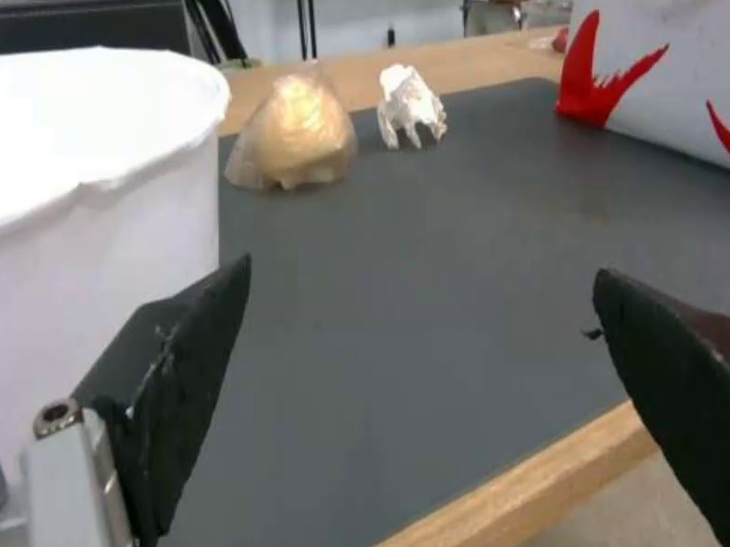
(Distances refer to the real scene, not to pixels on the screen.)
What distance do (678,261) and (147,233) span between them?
292mm

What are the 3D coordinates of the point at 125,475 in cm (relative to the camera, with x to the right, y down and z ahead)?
(-4.1, 2.6, 7.8)

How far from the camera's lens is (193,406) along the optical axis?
3.84 inches

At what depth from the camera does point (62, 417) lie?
7.6cm

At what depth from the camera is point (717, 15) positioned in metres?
0.309

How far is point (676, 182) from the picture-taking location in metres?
0.341

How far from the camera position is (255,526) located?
16.5 centimetres

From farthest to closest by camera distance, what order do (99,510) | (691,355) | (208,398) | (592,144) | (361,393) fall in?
(592,144), (361,393), (208,398), (691,355), (99,510)

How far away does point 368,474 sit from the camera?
0.178 m

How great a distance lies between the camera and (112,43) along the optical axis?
52.4cm

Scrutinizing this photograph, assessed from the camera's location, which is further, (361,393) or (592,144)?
(592,144)

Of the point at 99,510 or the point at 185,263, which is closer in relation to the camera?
the point at 99,510

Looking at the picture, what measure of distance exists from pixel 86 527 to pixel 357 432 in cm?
13.8

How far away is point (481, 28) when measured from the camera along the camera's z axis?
222.9 cm

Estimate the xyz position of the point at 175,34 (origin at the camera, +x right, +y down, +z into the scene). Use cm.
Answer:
(-22.6, -21.5, 54.6)

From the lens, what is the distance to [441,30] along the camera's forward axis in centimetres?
332.2

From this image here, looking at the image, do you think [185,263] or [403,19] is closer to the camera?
[185,263]

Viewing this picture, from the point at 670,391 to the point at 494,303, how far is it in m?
0.161

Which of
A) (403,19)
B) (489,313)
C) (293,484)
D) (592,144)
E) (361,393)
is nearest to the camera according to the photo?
(293,484)

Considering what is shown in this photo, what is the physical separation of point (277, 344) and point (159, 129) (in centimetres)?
12.3

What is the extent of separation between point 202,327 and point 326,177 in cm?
27.4

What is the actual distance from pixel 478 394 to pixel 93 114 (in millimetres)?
261

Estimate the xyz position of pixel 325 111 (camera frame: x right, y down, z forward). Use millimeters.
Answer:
(-30, -95, 354)
